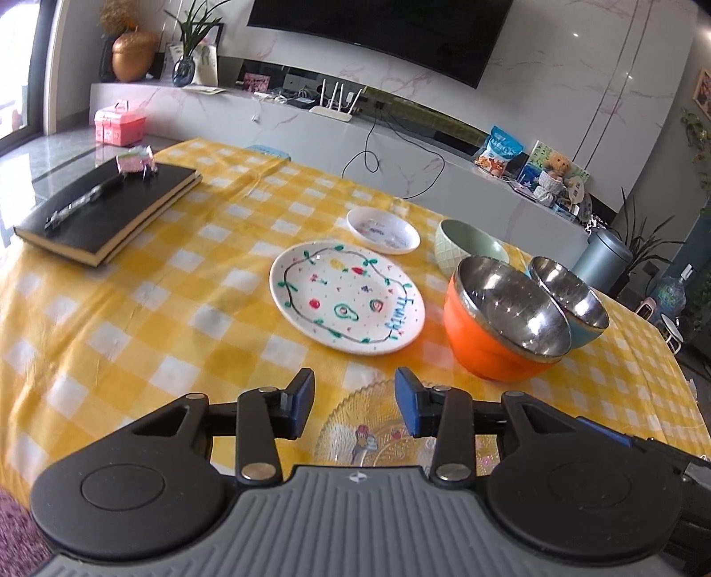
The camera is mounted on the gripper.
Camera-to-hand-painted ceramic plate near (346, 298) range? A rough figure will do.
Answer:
1ft.
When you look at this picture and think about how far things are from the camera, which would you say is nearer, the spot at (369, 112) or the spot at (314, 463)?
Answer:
The spot at (314, 463).
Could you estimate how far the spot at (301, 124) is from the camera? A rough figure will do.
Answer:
5ft.
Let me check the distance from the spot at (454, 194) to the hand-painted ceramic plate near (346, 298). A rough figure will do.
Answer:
5ft.
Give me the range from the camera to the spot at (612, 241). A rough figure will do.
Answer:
4ft.
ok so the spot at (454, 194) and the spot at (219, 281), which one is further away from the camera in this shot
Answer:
The spot at (454, 194).
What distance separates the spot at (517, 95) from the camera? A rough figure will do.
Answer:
5ft.
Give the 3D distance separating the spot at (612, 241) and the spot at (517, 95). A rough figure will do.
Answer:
3ft.
